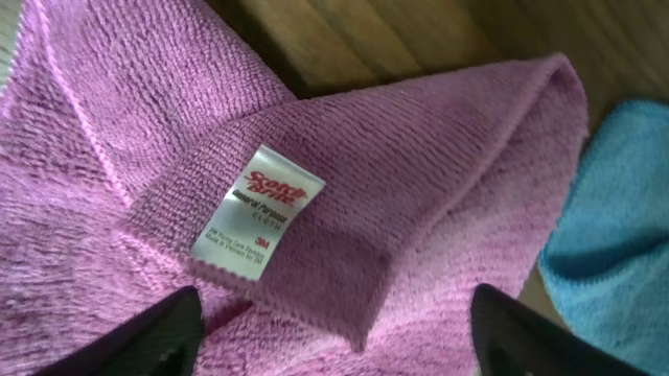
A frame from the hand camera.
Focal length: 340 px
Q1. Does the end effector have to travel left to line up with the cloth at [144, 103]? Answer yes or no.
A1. yes

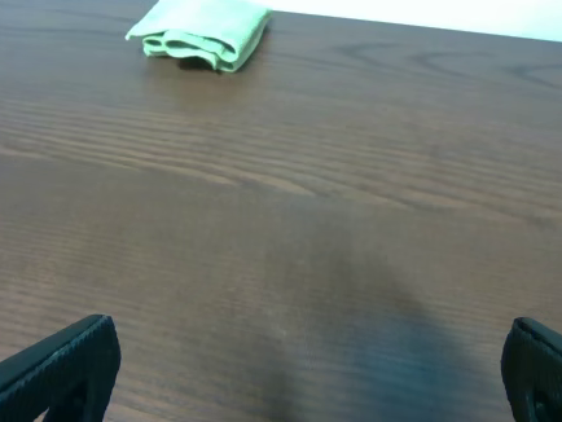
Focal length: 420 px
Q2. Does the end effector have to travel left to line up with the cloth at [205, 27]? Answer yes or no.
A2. yes

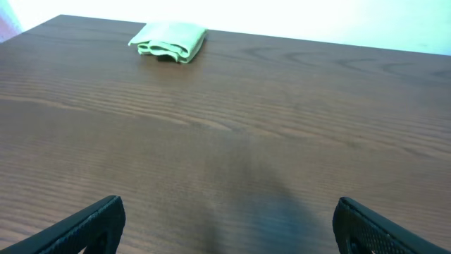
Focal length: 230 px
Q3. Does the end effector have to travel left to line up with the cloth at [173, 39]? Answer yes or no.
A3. yes

